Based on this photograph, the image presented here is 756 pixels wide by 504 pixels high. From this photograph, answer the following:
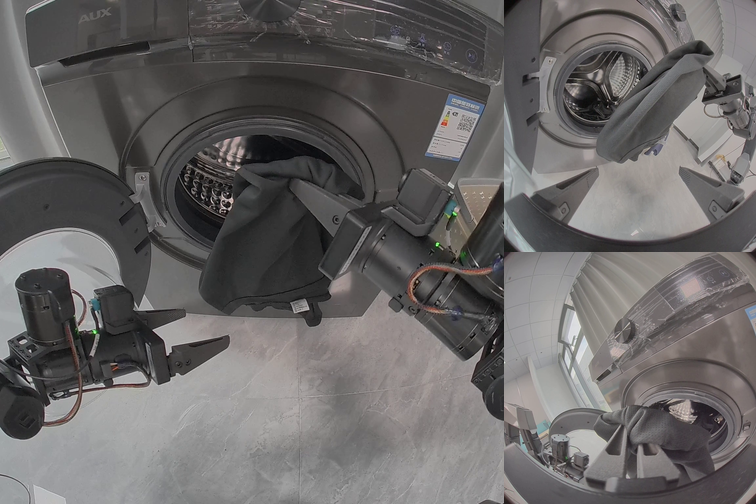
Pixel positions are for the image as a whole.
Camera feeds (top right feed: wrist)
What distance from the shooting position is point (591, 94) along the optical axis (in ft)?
1.609

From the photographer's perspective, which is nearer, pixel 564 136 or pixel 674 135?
pixel 564 136

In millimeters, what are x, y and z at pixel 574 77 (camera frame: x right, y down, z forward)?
(-294, -250, 365)

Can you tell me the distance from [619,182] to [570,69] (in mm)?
628

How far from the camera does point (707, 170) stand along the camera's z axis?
4.651ft

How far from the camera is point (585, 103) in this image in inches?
20.12

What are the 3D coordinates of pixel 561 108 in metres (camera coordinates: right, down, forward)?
(-0.176, -0.044, 0.183)

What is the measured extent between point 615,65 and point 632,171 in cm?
75.0

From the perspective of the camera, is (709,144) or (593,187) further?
(709,144)

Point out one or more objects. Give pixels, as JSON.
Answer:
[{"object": "hanging garment", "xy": [653, 105]}]

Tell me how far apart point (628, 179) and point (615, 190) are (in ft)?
0.446

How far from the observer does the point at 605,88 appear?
498 mm

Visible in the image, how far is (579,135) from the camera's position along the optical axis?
278 millimetres

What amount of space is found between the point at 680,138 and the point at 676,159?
113.5 centimetres

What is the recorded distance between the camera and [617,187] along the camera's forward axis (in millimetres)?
477

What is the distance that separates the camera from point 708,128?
167.9cm

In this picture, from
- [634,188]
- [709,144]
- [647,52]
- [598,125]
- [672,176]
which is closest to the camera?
[647,52]

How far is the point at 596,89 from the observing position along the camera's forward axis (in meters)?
0.476
